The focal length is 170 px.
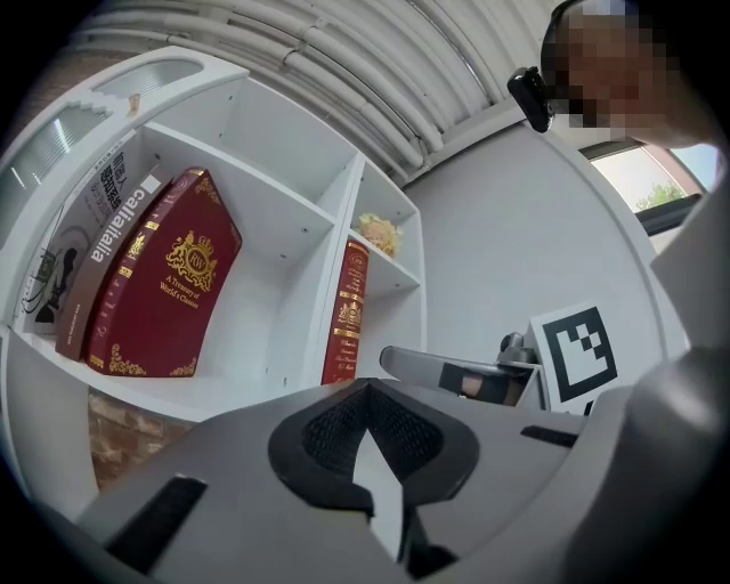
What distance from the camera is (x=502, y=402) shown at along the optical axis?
0.09m

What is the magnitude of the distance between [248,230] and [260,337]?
244mm

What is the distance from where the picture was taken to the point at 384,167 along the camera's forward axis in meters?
1.16

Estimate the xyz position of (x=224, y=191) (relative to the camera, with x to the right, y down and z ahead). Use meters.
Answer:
(-0.243, -0.175, 0.221)

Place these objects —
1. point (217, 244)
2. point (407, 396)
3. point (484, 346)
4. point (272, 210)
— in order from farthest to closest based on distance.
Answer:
point (484, 346)
point (272, 210)
point (217, 244)
point (407, 396)

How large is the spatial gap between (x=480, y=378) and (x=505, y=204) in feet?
3.21

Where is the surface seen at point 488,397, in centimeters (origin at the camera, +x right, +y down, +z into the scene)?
(8.6, 7.4, 9.4)

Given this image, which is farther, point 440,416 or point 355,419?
point 355,419

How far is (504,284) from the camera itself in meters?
0.59

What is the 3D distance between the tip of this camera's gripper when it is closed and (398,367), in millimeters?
29

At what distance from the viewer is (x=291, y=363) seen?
9.26 inches

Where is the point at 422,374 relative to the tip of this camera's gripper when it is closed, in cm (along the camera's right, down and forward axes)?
(3.5, 0.9, 0.9)

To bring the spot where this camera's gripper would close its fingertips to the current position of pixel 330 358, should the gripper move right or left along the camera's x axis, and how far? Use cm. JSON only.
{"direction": "left", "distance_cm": 5.7}

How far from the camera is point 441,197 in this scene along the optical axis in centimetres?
98.9

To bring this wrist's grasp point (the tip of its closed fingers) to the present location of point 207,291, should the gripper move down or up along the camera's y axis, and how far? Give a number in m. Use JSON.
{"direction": "up", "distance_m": 0.055}

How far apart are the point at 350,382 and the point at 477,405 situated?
0.07 metres

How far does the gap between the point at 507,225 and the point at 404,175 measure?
0.72m

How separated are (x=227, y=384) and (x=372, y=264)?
0.43m

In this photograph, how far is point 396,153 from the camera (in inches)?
36.55

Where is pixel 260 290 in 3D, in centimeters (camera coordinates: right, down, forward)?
(-26.2, -0.5, 39.2)

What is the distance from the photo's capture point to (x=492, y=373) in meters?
0.10

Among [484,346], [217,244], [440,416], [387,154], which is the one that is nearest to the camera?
[440,416]

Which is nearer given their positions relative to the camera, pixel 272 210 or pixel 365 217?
pixel 272 210

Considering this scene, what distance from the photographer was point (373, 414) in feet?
0.31

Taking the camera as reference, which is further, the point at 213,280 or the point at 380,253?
the point at 380,253

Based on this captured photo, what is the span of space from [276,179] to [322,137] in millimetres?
209

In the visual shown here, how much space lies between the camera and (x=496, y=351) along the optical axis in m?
0.54
